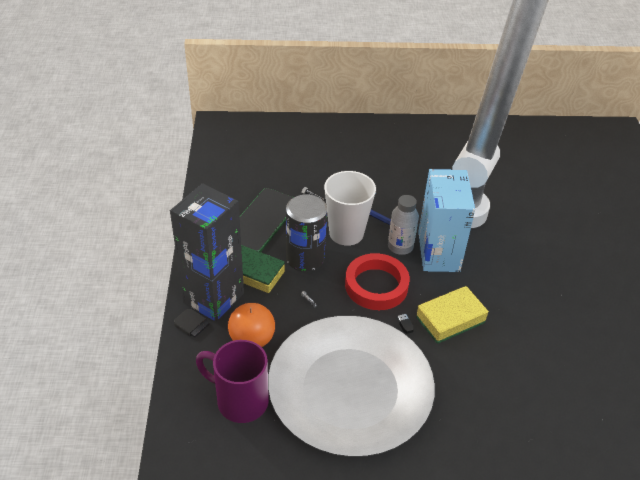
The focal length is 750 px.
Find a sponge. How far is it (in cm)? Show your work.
Location: (451, 314)
Edges: (423, 326), (479, 302)
Apparent span = sqrt((479 - 423)^2 + (326 - 302)^2) = 61 px
True span ≈ 9.9 cm
Depth = focal length * true span / apparent span = 750 * 9.9 / 61 = 121.7 cm
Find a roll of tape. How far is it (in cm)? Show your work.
Location: (374, 298)
Edges: (346, 278), (408, 285)
Apparent span = sqrt((408 - 346)^2 + (285 - 278)^2) = 62 px
True span ≈ 10.1 cm
Depth = focal length * true span / apparent span = 750 * 10.1 / 62 = 122.2 cm
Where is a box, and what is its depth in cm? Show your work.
Location: (208, 250)
Edges: (176, 254), (240, 249)
Apparent span = sqrt((240 - 176)^2 + (254 - 249)^2) = 64 px
True span ≈ 9.7 cm
Depth = focal length * true span / apparent span = 750 * 9.7 / 64 = 113.7 cm
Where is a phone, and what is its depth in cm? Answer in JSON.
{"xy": [263, 218], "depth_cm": 134.6}
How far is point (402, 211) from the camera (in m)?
1.247
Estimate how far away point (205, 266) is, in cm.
110.4
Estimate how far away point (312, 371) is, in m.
1.121
